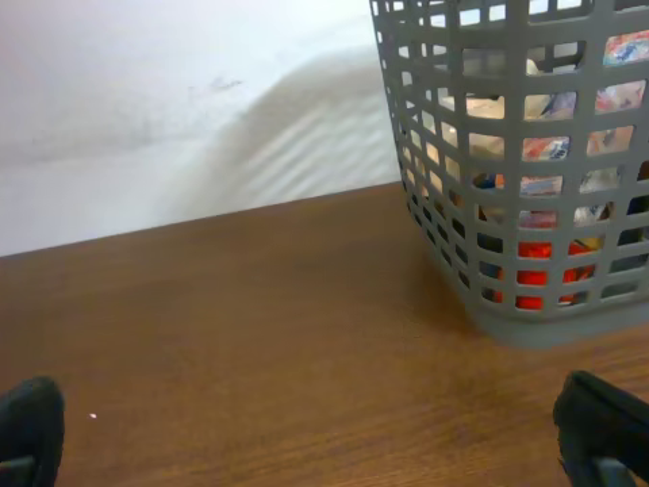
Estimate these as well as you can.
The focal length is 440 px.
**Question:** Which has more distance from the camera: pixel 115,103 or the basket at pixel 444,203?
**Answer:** My answer is pixel 115,103.

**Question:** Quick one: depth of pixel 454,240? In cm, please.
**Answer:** Maybe 32 cm.

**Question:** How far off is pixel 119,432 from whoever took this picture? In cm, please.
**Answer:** Approximately 32 cm.

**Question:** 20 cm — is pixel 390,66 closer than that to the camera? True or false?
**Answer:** False.

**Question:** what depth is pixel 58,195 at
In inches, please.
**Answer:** Estimated at 23 in.

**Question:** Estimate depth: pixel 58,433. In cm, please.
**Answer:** I'd say 8 cm.

